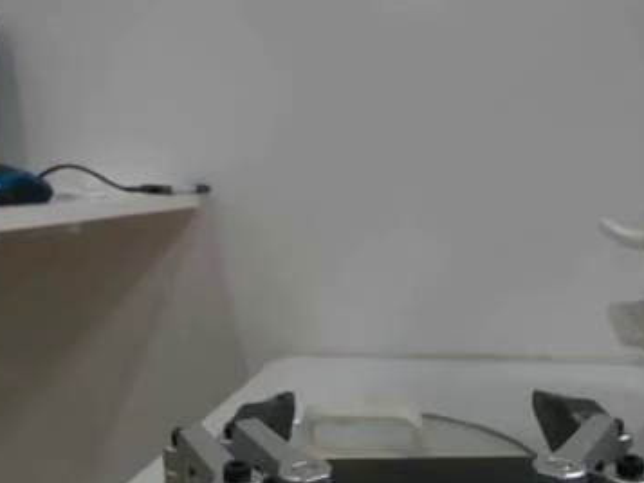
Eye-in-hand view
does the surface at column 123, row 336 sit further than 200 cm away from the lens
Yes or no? No
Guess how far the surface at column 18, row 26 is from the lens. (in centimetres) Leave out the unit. 84.9
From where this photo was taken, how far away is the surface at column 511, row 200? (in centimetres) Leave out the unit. 67.7
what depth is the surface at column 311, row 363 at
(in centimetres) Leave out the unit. 72.6
